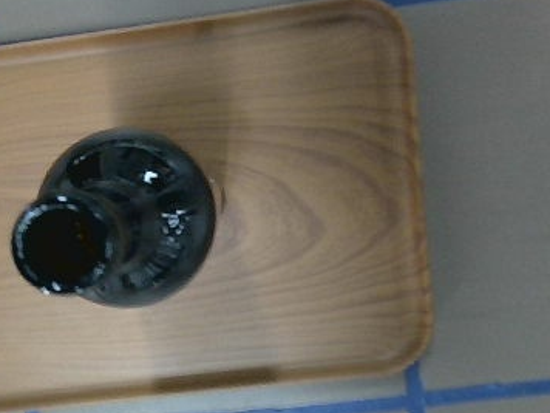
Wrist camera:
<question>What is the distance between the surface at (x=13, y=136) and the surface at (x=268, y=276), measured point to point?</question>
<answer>Straight line: 17.7 centimetres.</answer>
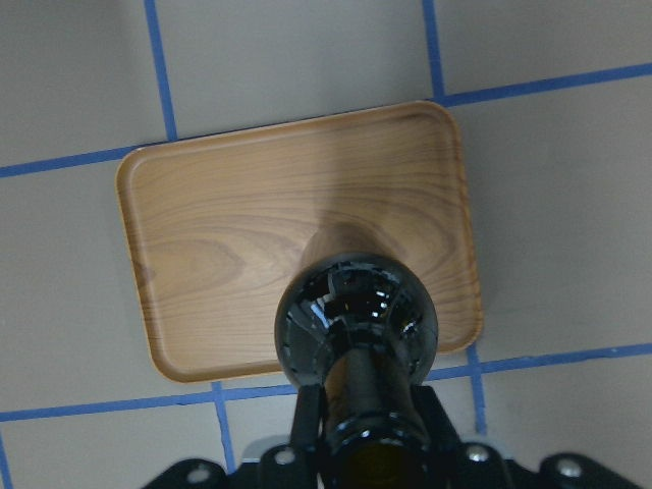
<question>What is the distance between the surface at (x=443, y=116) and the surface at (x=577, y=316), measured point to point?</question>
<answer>Straight line: 21.5 centimetres.</answer>
